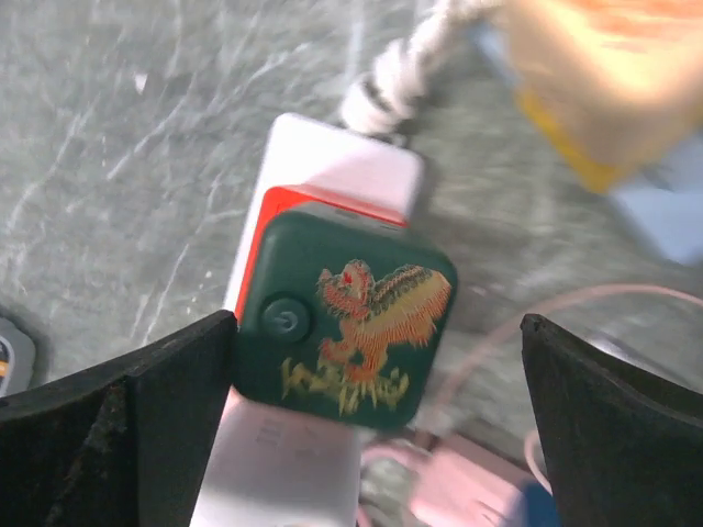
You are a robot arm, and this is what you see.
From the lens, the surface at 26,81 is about 14.3 in away.
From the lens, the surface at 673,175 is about 7.6 in away.
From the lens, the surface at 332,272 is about 5.1 in away.
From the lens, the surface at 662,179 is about 7.6 in away.
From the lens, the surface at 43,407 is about 3.1 in away.
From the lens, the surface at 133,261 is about 13.5 in away.
